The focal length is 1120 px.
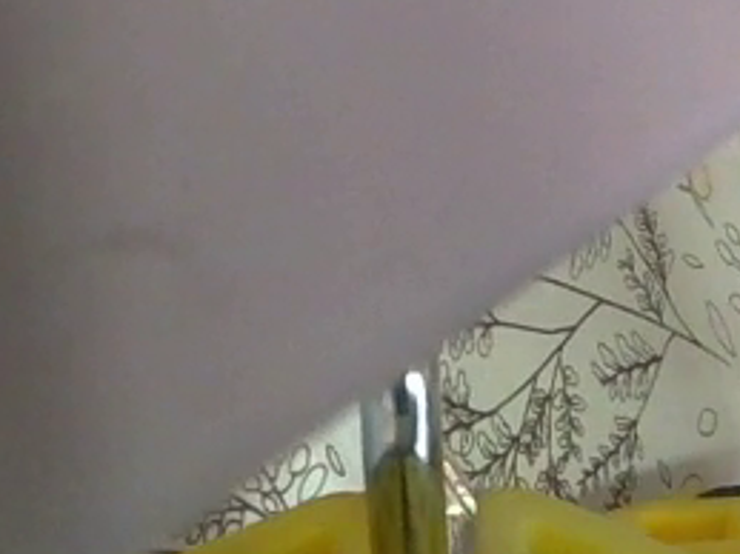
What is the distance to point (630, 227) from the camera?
173 mm

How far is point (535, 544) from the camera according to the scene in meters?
0.08

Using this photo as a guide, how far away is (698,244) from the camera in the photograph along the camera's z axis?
0.617 feet

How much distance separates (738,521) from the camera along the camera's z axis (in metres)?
0.13

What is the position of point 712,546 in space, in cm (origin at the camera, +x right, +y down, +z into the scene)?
(3.8, 3.0, 12.7)

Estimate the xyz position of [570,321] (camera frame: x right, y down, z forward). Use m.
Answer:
(0.028, 0.006, 0.159)

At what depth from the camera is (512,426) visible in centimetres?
14.6

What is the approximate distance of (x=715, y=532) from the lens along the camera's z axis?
5.25 inches

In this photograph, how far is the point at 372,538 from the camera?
0.260 ft

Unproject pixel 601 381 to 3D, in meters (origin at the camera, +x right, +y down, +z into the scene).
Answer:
(0.033, 0.015, 0.162)

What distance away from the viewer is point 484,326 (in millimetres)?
145

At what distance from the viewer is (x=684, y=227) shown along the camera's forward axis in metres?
0.18
